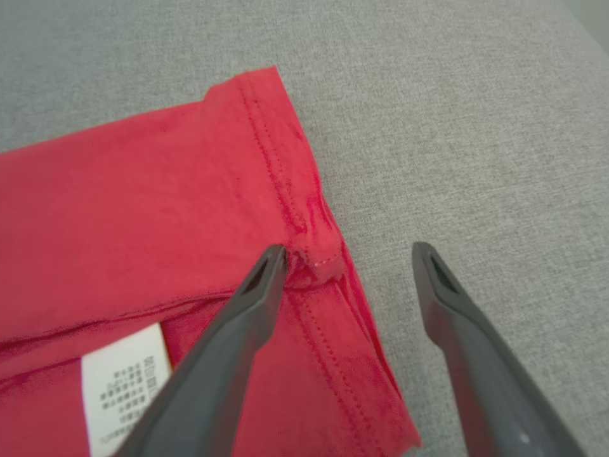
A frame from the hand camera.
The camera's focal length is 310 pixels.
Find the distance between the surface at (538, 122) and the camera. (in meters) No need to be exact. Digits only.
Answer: 0.15
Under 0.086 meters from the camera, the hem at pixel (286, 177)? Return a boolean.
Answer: false
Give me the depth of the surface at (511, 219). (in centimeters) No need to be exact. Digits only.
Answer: 13
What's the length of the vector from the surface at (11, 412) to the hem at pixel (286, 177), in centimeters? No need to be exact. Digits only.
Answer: 12
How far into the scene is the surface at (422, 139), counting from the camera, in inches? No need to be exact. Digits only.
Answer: 6
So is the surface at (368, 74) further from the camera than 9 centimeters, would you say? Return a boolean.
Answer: true
